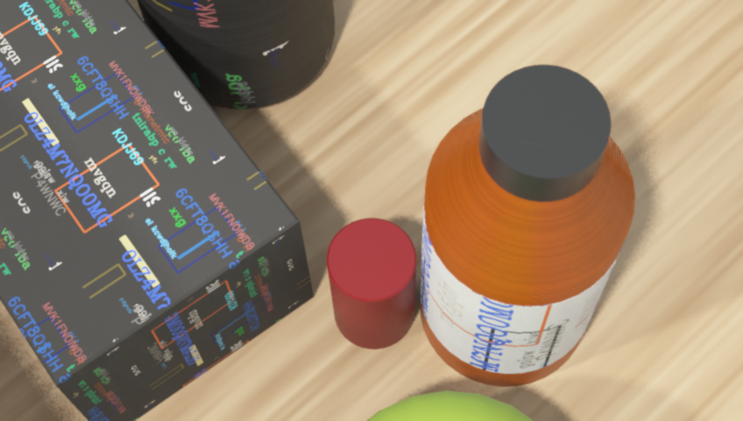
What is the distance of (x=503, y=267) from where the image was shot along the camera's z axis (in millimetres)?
307

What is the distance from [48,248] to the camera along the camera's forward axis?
0.344m

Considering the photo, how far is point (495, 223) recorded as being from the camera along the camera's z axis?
0.988ft

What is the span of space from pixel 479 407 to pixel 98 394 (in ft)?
0.361

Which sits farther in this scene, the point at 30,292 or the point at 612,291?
the point at 612,291

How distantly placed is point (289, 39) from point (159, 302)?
0.107 meters

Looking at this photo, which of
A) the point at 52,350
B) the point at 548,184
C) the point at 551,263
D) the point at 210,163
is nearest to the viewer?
the point at 548,184

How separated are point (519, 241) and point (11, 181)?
150 mm

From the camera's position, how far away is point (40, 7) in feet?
1.237

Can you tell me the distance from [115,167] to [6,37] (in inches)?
2.28

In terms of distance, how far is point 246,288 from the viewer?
36.2cm

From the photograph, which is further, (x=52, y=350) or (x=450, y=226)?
(x=52, y=350)

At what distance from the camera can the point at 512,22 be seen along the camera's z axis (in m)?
0.447

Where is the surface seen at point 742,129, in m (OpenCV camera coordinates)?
(0.129, -0.028, 0.427)

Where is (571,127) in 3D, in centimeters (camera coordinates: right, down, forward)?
(4.6, -1.9, 28.4)

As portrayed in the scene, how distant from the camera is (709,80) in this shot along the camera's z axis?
1.429ft

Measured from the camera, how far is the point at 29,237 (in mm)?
346
